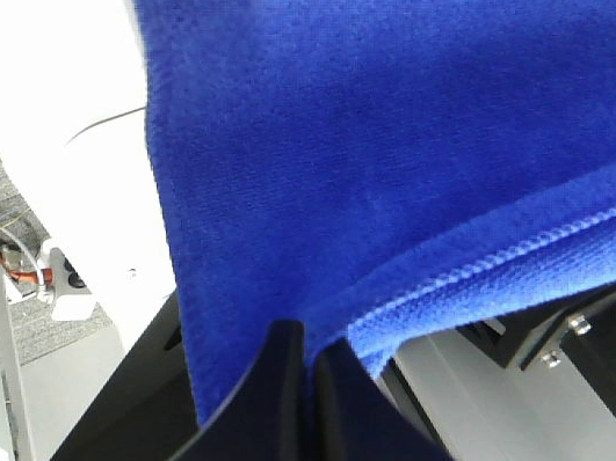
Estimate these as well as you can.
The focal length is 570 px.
Operator: Say how far the spot at x=223, y=21 is from the spot at x=26, y=264.
(A) 1103 mm (B) 283 mm (C) 143 mm (D) 559 mm
Robot: (A)
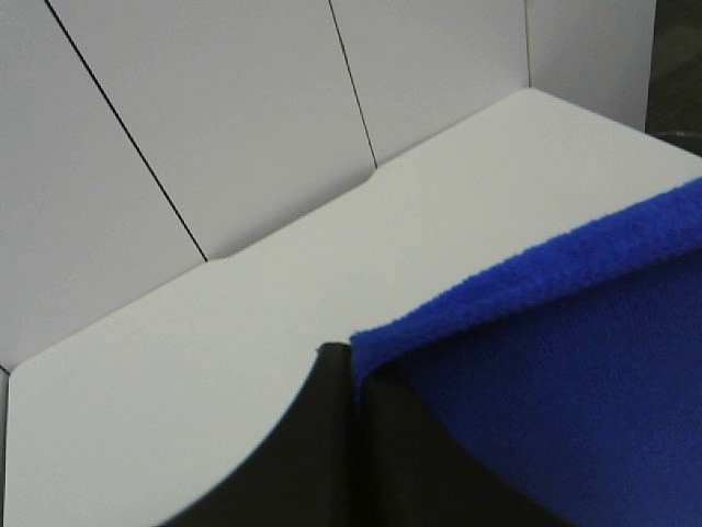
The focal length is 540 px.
Operator: Say how far the spot at x=405, y=111 is from the spot at x=333, y=166.
(A) 290 mm (B) 184 mm
Robot: (B)
